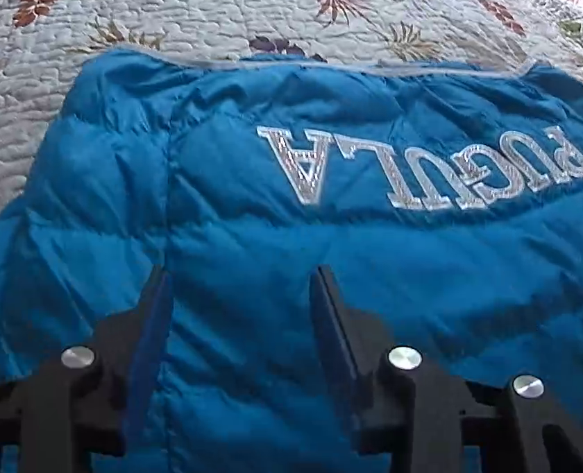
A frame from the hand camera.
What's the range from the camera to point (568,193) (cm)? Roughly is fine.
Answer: Approx. 21 cm.
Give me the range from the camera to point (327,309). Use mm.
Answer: Approx. 102 mm.
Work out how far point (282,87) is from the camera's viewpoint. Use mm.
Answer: Approx. 220 mm.
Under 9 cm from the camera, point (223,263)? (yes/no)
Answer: No.
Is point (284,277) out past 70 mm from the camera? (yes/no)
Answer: Yes.
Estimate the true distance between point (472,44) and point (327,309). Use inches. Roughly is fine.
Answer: Approx. 17 in.
